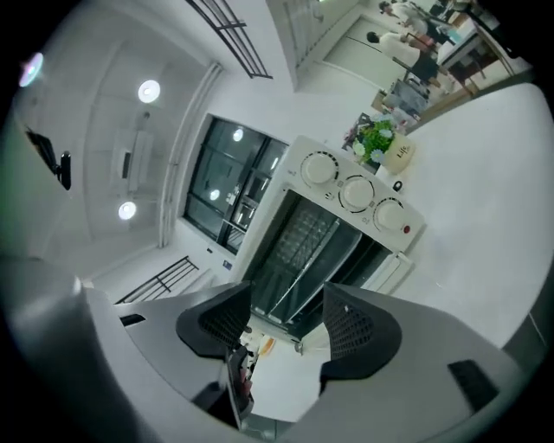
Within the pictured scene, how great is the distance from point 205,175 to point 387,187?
439.5 centimetres

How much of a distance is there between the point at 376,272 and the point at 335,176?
180 millimetres

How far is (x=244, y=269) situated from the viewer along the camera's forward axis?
0.247 metres

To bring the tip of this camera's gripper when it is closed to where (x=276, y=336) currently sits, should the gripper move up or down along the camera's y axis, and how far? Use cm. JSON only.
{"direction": "down", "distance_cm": 23.8}

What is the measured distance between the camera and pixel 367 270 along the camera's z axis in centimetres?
22.0

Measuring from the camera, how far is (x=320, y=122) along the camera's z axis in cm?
226.2

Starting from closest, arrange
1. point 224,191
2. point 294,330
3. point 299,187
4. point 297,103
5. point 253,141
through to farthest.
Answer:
1. point 299,187
2. point 294,330
3. point 297,103
4. point 253,141
5. point 224,191

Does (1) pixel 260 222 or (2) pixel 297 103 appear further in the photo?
(2) pixel 297 103

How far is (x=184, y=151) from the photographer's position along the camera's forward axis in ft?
10.066

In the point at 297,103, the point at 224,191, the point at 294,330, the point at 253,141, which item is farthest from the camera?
the point at 224,191

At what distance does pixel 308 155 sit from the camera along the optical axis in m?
0.168

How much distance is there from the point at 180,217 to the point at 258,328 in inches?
198.36

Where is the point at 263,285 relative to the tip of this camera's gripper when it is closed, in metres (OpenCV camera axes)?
(-0.059, 0.149, 0.287)

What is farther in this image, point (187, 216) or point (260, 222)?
point (187, 216)

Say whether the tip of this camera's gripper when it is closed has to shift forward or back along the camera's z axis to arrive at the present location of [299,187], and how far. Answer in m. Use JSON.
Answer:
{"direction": "forward", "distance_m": 0.076}

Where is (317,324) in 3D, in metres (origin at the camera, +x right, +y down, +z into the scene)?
(0.077, 0.242, 0.257)

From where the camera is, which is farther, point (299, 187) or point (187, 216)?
point (187, 216)

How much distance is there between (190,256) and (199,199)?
2041 millimetres

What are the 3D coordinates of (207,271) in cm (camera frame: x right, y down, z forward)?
(-253.1, 163.0, 382.0)

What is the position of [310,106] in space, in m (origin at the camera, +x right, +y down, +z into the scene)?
(0.545, -2.410, 2.205)

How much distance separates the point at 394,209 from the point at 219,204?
13.334 feet

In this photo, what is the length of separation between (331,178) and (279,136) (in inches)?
117.15

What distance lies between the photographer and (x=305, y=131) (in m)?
2.389

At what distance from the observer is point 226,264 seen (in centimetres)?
366.9

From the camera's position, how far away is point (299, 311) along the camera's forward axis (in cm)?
29.9

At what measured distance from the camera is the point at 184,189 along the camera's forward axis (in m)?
3.544

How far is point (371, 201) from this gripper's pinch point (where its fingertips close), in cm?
16.4
